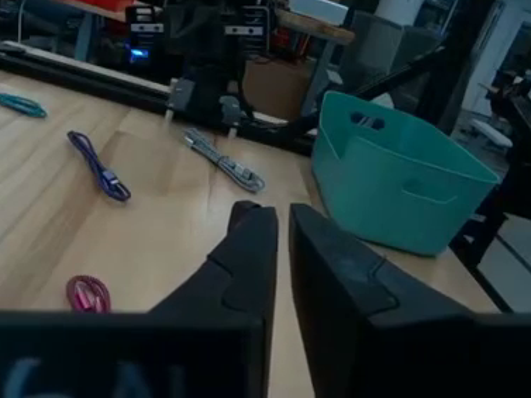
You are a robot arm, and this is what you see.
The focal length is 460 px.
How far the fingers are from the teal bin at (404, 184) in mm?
431 mm.
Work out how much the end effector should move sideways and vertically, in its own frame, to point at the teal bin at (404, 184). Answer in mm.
Right by 164 mm; down by 155 mm.
